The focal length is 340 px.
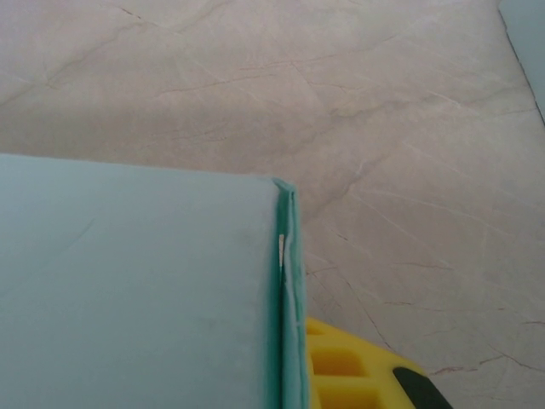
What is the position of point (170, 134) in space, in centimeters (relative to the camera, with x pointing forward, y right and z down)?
(18.0, -5.3, -3.8)

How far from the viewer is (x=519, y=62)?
0.563 ft

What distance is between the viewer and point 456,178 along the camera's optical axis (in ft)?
0.508

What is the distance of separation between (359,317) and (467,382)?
0.149 ft

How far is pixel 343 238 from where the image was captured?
0.151m

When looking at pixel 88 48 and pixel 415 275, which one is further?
pixel 88 48

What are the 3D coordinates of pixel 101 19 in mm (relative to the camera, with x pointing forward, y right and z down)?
(215, -108, -121)

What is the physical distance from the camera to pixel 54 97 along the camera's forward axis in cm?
19.7

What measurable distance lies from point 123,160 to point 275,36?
11.2 cm

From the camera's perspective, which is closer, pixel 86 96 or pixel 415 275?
pixel 415 275

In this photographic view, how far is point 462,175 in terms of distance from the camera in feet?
0.508

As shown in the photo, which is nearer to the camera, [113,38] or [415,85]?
[415,85]

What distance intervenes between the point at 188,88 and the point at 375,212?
122 mm

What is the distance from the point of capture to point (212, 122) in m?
0.179

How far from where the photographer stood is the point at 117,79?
197 mm

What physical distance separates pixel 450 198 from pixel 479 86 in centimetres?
6.5

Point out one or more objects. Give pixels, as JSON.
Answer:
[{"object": "teal panel", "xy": [136, 280]}]

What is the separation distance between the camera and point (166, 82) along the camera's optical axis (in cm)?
19.2
